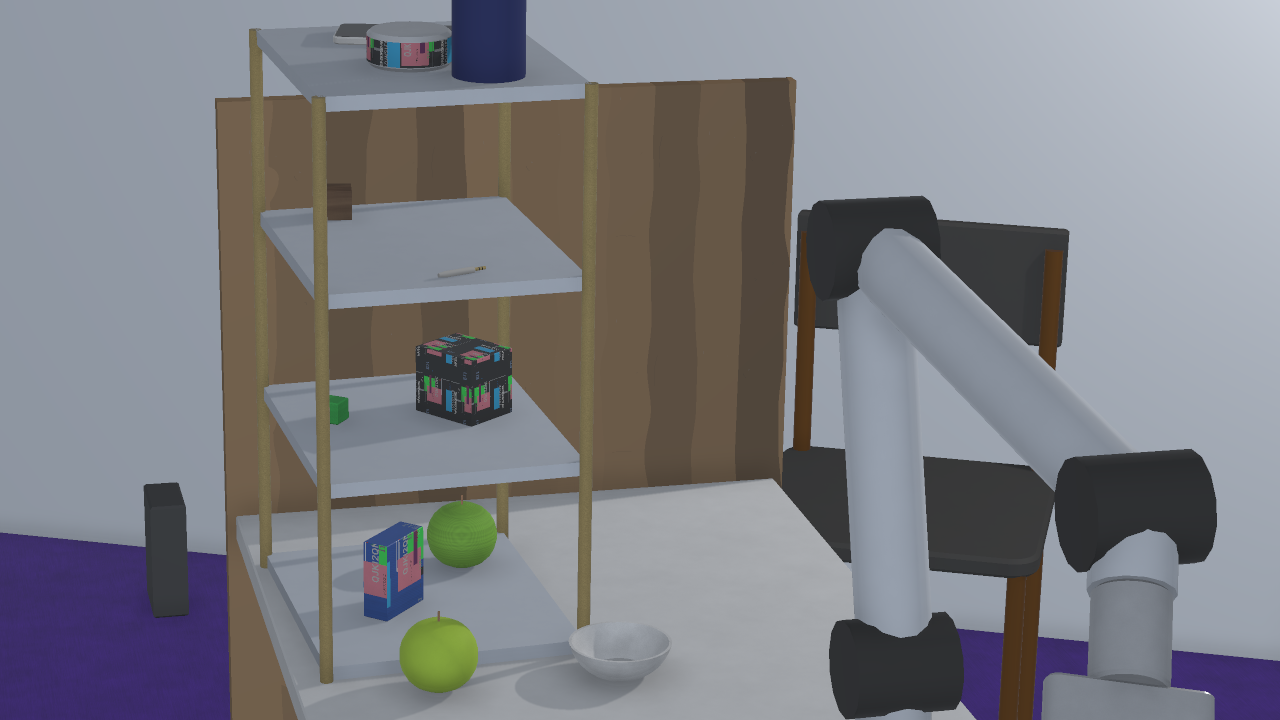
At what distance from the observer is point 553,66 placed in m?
2.96

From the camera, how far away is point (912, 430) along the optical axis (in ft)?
8.87

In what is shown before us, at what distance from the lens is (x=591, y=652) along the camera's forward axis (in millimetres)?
3045

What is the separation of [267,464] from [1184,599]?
7.743ft

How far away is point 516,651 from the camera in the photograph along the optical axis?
3.05 m

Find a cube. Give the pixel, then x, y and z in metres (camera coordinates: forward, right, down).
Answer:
(339,201), at (3.122, -0.314, -0.166)

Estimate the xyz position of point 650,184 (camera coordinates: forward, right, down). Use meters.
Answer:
(3.426, 0.012, -0.201)

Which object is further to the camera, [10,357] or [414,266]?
[10,357]

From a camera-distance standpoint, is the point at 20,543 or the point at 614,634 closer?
the point at 614,634

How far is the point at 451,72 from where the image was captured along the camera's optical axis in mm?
2921

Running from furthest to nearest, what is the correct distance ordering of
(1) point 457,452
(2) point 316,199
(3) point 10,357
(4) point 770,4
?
(3) point 10,357
(4) point 770,4
(1) point 457,452
(2) point 316,199

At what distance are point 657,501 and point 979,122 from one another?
167.8 centimetres

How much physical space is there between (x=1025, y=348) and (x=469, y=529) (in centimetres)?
88.7

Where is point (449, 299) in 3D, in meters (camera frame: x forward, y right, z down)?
(2.911, -0.186, -0.059)

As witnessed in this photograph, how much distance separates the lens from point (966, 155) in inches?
196.92

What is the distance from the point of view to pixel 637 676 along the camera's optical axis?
2.99 metres

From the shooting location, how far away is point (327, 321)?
287.4 centimetres

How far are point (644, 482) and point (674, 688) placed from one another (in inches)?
22.69

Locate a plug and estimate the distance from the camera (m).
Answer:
(460, 271), 2.939 m
